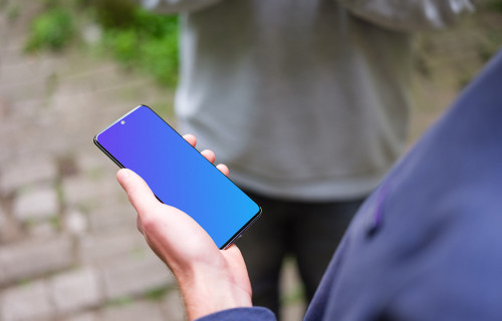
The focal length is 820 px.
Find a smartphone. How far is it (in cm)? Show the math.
Position in the image: (179, 174)
Opposite edges: (114, 121), (245, 228)
Size in pixels = √((245 − 114)² + (228 − 121)²) = 169 px
True size ≈ 14.8 cm
Distance = focal length × true size / size in pixels = 820 × 14.8 / 169 = 71.8 cm
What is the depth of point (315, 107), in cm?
85.7
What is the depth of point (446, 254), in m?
0.52
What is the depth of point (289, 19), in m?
0.82
